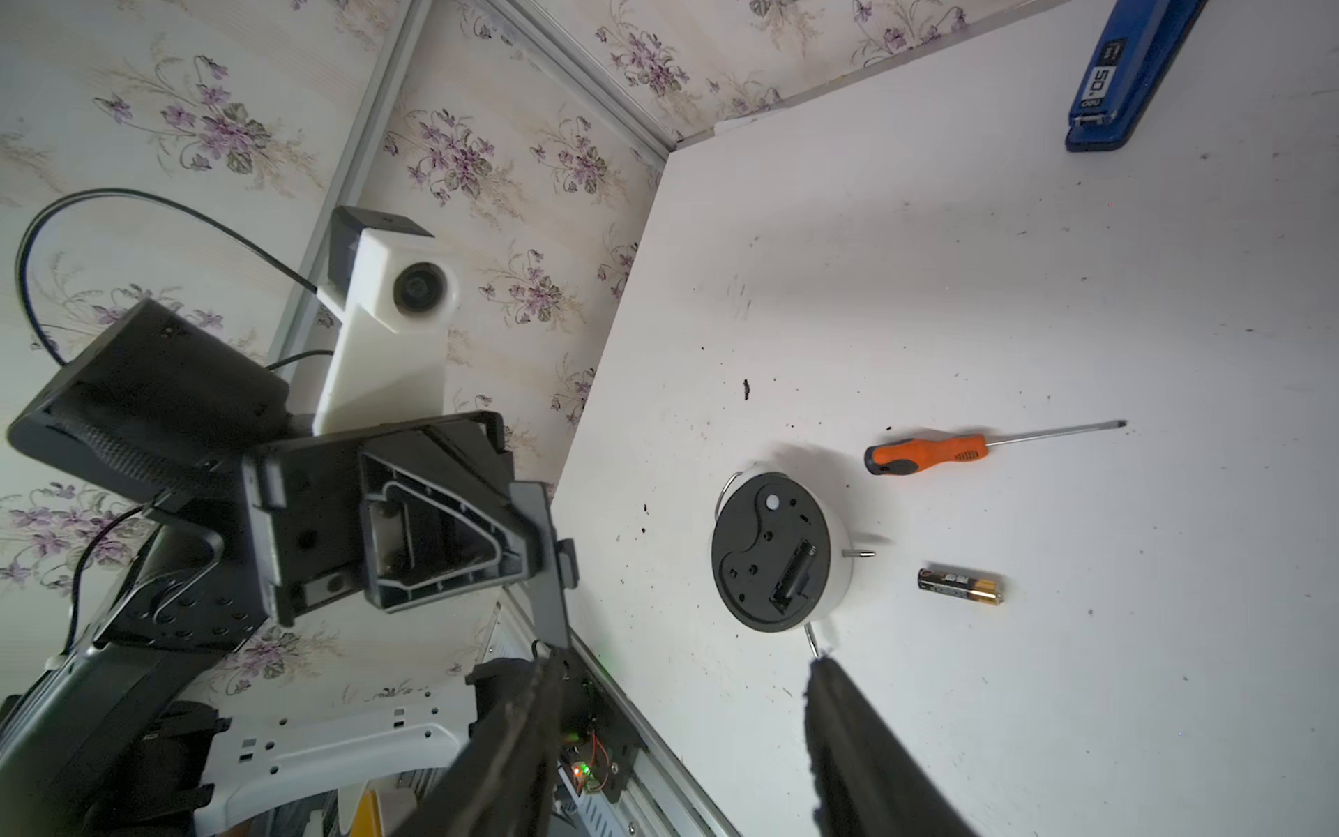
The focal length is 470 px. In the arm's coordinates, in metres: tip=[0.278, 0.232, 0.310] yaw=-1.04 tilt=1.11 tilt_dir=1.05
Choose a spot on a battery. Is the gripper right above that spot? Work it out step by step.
Battery: at (959, 585)
Spot straight below the gripper: (1025, 661)
Gap right in the picture ≈ -0.025 m
Gap up in the picture ≈ 0.044 m
Picture right, in the arm's axes = (cos(yaw), sin(yaw)) = (cos(-1.04), sin(-1.04)) = (0.506, -0.862)
Picture up, in the arm's axes = (-sin(yaw), cos(yaw)) = (0.862, 0.506)
Move = gap right · picture right + gap up · picture up = -0.025 · (0.506, -0.862) + 0.044 · (0.862, 0.506) = (0.025, 0.044) m
New position = tip + move = (0.278, 0.232) + (0.025, 0.044) = (0.303, 0.276) m
Distance to move = √(0.025² + 0.044²) = 0.051 m
Lined up (within 0.02 m)? 0.051 ≥ 0.02, so no
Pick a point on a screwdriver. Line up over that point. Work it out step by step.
Screwdriver: at (899, 457)
Spot straight below the gripper: (1025, 661)
Gap right in the picture ≈ -0.042 m
Gap up in the picture ≈ 0.129 m
Picture right, in the arm's axes = (cos(yaw), sin(yaw)) = (cos(-1.04), sin(-1.04)) = (0.506, -0.862)
Picture up, in the arm's axes = (-sin(yaw), cos(yaw)) = (0.862, 0.506)
Move = gap right · picture right + gap up · picture up = -0.042 · (0.506, -0.862) + 0.129 · (0.862, 0.506) = (0.090, 0.101) m
New position = tip + move = (0.278, 0.232) + (0.090, 0.101) = (0.368, 0.333) m
Distance to move = √(0.090² + 0.101²) = 0.135 m
Lined up already (within 0.02 m)? 0.135 ≥ 0.02, so no
